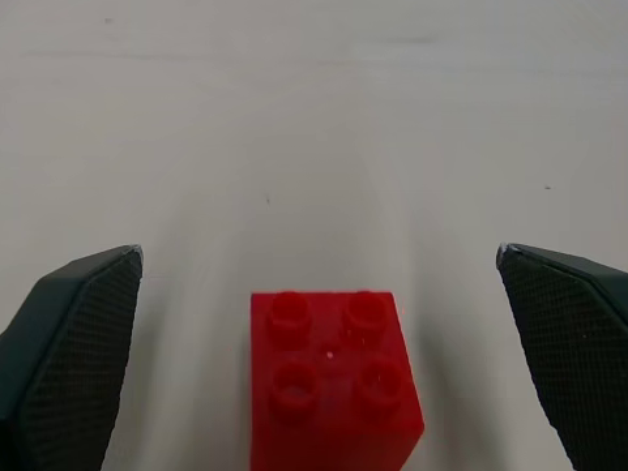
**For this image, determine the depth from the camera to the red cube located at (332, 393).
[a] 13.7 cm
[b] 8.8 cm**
[b] 8.8 cm

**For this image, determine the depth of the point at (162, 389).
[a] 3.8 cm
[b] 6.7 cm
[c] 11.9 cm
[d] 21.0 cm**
[c] 11.9 cm

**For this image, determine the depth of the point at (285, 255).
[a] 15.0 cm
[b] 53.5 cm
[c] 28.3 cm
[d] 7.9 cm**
[a] 15.0 cm

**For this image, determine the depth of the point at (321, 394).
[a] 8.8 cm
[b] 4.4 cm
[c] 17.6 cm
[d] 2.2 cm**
[a] 8.8 cm

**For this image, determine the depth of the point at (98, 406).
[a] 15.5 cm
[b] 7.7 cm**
[b] 7.7 cm

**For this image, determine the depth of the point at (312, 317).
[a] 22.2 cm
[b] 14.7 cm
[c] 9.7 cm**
[c] 9.7 cm

